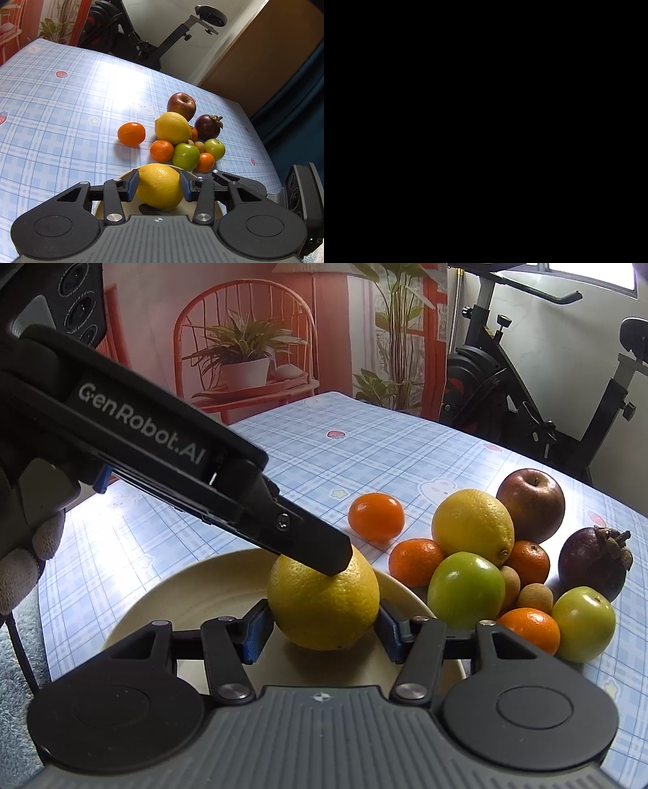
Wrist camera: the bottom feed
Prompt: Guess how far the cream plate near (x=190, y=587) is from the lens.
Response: 17.8 cm.

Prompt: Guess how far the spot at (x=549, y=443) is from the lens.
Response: 59.2 cm.

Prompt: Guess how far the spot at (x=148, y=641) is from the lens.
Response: 7.5 cm.

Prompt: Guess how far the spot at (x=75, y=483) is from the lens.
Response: 8.5 cm.

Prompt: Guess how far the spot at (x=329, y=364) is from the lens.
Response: 82.0 cm.

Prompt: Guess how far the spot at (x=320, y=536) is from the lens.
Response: 11.0 cm.

